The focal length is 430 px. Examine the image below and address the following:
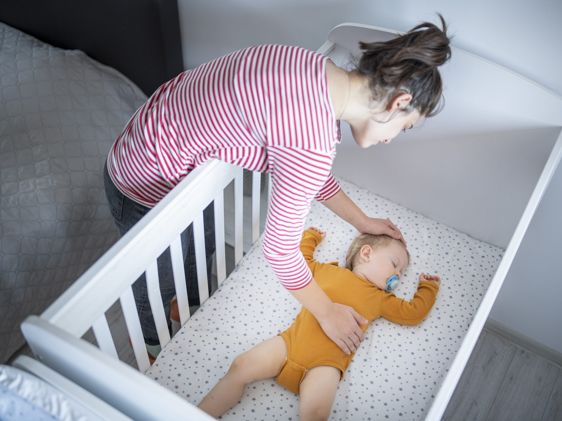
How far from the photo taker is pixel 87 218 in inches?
55.1

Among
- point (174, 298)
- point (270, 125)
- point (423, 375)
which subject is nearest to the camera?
point (270, 125)

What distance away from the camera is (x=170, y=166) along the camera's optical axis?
0.83 meters

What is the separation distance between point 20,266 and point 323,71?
106 cm

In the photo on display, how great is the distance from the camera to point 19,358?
2.04ft

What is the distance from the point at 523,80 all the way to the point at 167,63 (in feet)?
3.93

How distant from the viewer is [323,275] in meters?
1.15

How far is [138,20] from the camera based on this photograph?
1.45 meters

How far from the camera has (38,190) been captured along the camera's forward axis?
1.32 m

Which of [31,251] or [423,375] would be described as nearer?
[423,375]

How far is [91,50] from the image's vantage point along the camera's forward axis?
5.34 ft

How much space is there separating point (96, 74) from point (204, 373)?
3.79 ft

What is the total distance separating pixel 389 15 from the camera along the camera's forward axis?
3.83ft

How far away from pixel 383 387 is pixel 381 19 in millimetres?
965

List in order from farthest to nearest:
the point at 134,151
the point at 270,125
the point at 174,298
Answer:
the point at 174,298 → the point at 134,151 → the point at 270,125

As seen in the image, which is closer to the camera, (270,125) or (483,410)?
(270,125)

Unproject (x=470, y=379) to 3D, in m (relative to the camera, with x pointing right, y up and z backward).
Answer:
(0.64, -0.57, -1.44)

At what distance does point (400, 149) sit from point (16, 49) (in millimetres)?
1383

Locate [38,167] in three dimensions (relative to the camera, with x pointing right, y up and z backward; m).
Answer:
(-0.75, 0.13, -1.36)

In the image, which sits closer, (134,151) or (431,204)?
(134,151)

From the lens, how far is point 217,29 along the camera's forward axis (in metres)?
1.53

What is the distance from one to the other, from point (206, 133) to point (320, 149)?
215 mm

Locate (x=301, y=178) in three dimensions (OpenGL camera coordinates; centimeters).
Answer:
(3, 5, -70)
